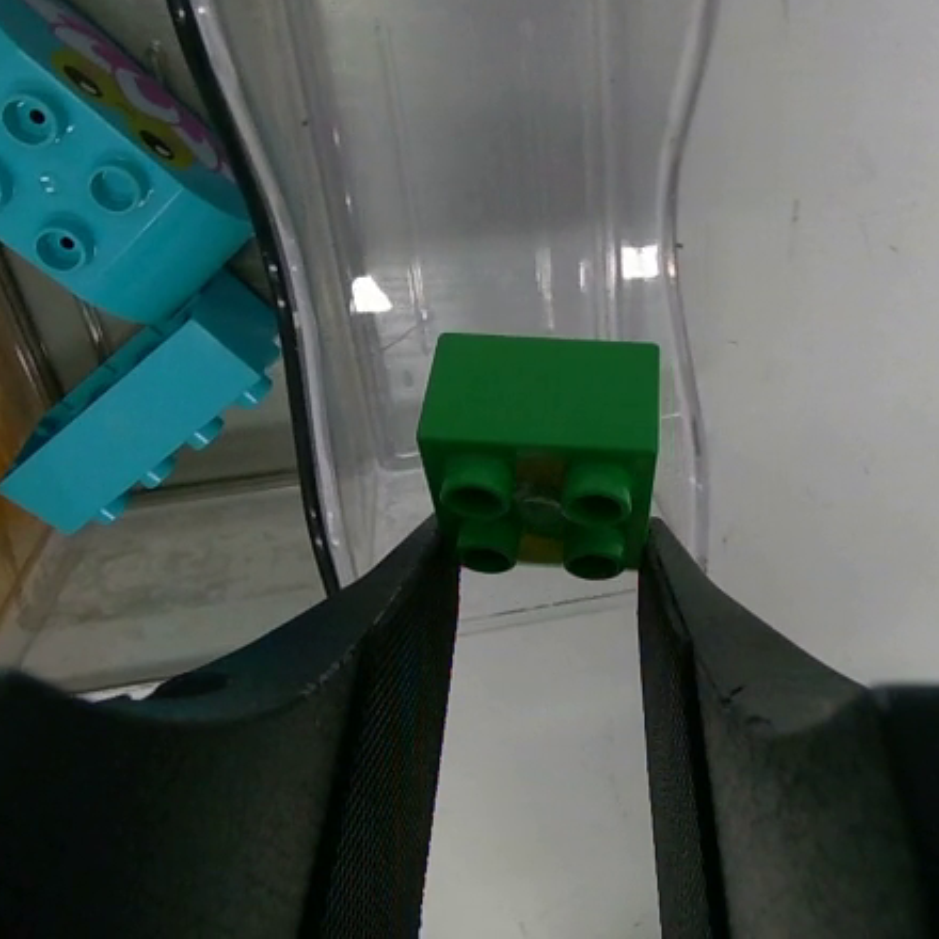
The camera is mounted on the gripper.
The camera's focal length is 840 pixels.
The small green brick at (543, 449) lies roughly 4.5 cm from the fingertips.
